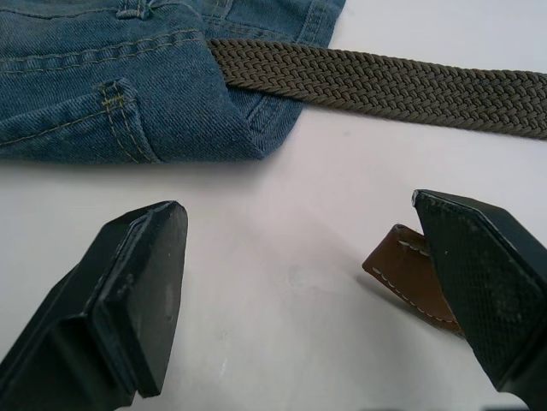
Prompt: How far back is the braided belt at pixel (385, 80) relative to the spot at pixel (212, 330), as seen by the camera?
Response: 6.1 cm

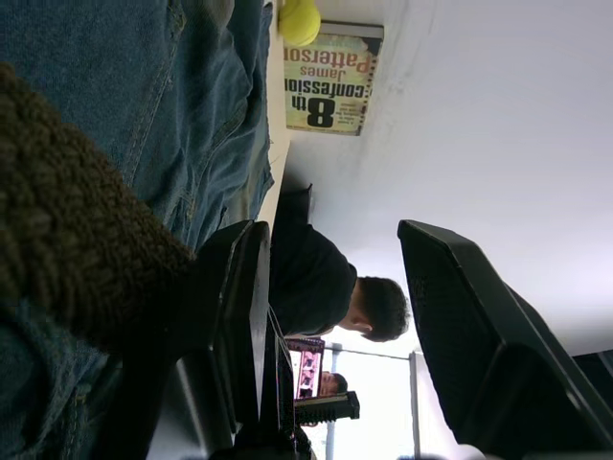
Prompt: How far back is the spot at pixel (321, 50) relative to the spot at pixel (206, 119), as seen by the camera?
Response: 37.4 cm

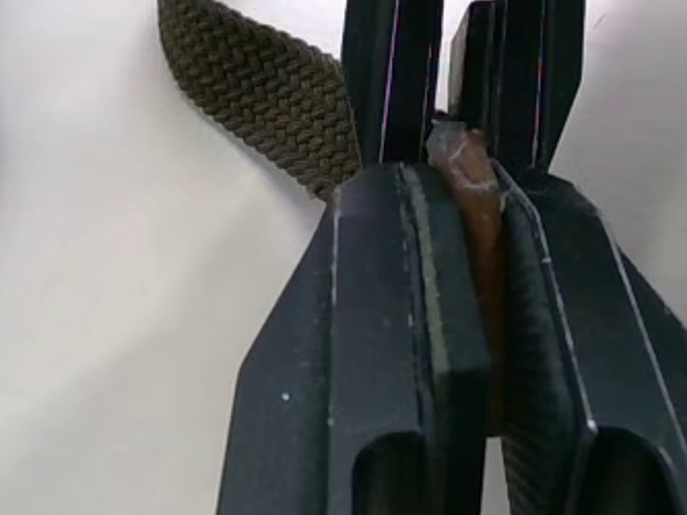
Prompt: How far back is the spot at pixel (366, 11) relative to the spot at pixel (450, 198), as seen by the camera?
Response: 5.1 cm

